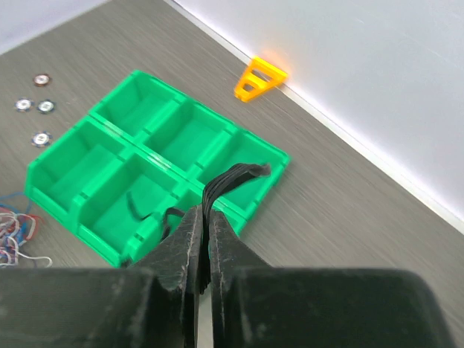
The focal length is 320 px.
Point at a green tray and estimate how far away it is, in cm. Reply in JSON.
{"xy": [152, 144], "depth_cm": 61.4}
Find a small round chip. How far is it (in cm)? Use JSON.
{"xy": [42, 78], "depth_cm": 75.2}
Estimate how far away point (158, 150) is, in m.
0.645
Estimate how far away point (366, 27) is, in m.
0.539
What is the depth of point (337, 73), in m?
0.639
